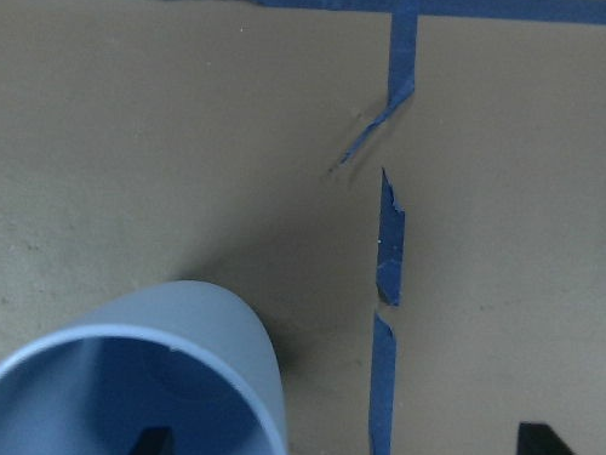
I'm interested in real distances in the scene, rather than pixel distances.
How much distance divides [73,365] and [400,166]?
0.451 feet

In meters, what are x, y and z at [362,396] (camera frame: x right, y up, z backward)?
(0.025, -0.070, -0.231)

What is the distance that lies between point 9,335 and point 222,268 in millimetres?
92

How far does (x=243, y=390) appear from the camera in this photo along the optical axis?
12.8 cm

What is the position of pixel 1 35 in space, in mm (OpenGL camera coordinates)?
(-115, 73, -215)

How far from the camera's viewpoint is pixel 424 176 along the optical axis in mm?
220

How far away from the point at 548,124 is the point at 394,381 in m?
0.119

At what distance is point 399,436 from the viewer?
0.233 meters

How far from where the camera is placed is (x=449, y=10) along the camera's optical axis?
0.697 ft

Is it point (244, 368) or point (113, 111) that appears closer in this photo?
point (244, 368)

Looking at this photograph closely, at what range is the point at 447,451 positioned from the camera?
0.765 ft

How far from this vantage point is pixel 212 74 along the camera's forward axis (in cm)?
21.6

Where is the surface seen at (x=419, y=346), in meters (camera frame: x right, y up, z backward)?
(0.048, -0.048, -0.228)

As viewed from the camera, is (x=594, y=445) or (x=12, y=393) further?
(x=594, y=445)

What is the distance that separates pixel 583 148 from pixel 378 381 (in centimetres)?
12.3

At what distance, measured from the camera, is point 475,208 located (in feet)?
0.726

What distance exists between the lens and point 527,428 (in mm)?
139

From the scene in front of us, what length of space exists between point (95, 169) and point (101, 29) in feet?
0.174

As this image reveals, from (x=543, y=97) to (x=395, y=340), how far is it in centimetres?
11.1

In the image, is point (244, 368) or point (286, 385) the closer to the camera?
point (244, 368)

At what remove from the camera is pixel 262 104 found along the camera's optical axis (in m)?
0.217
